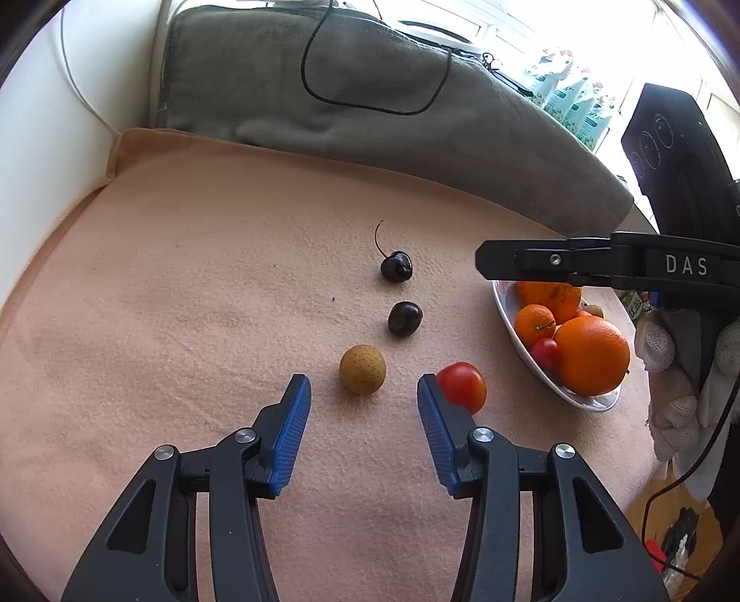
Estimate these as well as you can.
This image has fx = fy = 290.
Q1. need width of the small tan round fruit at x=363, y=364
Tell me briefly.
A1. Approximately 0.9 in.

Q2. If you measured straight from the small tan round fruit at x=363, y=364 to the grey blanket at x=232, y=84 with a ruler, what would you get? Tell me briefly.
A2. Just about 13.3 in.

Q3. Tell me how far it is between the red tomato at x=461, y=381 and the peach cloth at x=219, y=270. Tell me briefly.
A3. Looks like 6.7 in.

